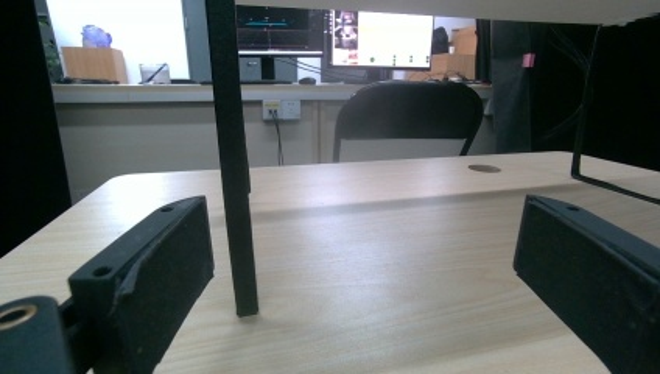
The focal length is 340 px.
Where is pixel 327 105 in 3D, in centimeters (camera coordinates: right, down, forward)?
(-1.4, -37.8, 155.9)

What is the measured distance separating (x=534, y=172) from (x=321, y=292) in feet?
1.44

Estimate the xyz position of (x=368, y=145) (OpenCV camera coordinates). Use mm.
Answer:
(174, -193, 1574)

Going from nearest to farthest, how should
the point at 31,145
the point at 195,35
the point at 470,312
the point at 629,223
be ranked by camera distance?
the point at 470,312, the point at 629,223, the point at 31,145, the point at 195,35

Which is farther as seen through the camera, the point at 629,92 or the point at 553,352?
the point at 629,92

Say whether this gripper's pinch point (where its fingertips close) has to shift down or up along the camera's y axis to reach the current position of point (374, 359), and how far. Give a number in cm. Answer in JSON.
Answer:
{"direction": "down", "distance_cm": 8.0}

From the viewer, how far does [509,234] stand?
30.8 centimetres

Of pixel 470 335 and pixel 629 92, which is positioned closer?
pixel 470 335

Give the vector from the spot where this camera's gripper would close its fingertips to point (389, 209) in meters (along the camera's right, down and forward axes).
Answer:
(0.055, 0.017, 0.254)

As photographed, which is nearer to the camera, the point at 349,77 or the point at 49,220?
the point at 49,220

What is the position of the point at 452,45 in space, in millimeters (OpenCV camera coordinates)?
(772, -897, 2136)

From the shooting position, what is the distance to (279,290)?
227 mm

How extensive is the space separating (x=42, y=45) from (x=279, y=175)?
3.394 ft

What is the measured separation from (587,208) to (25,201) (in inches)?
55.40

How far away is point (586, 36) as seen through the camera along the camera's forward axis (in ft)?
4.33

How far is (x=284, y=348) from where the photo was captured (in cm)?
17.8

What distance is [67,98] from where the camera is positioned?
4.254ft

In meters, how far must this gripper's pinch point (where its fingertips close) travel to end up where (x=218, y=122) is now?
0.09

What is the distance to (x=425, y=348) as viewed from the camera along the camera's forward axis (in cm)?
17.8

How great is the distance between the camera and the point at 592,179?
0.45 metres

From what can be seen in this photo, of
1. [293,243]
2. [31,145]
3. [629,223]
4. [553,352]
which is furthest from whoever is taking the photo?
[31,145]

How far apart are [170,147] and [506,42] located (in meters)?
1.49

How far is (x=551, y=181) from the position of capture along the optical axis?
0.47 m

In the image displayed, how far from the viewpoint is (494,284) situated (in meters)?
0.23

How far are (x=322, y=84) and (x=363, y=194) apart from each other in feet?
4.03

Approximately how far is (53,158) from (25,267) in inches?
42.24

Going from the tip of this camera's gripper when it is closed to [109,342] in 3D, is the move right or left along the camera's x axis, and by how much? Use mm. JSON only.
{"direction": "left", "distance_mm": 47}
